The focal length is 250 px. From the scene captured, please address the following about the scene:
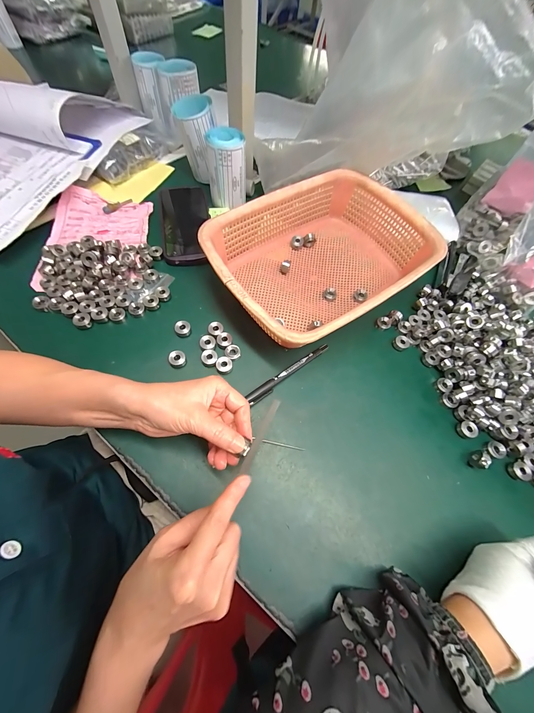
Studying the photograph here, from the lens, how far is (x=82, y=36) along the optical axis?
747mm

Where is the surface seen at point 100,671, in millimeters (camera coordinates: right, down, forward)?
(-113, 213, 171)

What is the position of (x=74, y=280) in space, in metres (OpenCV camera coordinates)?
(-0.258, -0.102, 0.338)

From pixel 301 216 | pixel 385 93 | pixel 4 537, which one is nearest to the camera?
pixel 4 537

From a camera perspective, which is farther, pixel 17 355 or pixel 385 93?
pixel 385 93

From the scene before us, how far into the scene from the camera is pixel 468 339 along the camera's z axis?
1.094ft

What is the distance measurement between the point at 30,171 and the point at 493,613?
74.6 cm

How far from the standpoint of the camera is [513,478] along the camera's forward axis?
0.943 ft

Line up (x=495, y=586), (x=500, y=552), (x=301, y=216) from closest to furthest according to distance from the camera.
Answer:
(x=495, y=586)
(x=500, y=552)
(x=301, y=216)

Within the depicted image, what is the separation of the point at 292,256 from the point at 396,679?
1.493 ft

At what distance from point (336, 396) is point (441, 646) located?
0.681 ft

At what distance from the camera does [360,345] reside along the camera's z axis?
0.351 metres

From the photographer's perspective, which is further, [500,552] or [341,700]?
[500,552]

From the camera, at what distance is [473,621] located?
0.594 ft

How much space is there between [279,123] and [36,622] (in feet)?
2.806

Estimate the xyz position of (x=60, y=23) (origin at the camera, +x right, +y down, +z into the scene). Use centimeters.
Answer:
(-57.7, -93.1, 70.5)

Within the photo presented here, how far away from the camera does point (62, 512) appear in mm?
208

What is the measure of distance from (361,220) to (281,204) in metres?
0.148

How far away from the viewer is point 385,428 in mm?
303

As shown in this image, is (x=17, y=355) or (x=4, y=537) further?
(x=17, y=355)

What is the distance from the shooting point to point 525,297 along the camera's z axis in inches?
14.73

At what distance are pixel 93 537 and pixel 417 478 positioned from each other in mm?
341

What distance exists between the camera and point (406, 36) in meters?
0.259
